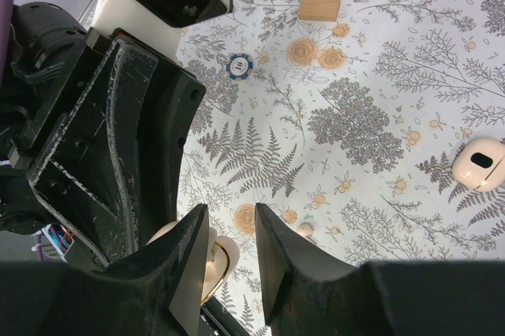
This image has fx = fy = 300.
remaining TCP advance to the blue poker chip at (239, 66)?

Approx. 12.4 in.

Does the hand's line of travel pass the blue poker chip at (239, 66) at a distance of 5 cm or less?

No.

